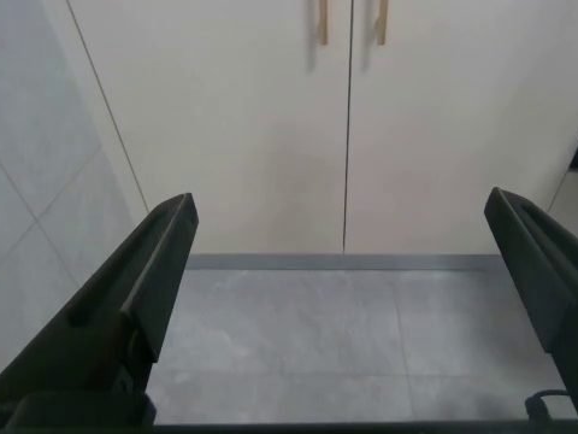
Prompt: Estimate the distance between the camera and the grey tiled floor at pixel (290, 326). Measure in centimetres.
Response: Somewhere near 85.4 centimetres.

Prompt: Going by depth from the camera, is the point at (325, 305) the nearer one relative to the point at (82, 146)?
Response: no

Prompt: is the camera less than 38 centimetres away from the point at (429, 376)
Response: no

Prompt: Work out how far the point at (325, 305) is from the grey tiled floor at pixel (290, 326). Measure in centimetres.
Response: My estimate is 9.6 centimetres.

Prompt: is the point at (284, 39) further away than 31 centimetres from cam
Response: yes

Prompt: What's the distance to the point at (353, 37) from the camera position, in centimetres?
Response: About 55.4 centimetres.

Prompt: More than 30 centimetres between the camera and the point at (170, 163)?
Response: yes

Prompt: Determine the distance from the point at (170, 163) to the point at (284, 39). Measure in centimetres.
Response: Somewhere around 30.4 centimetres.

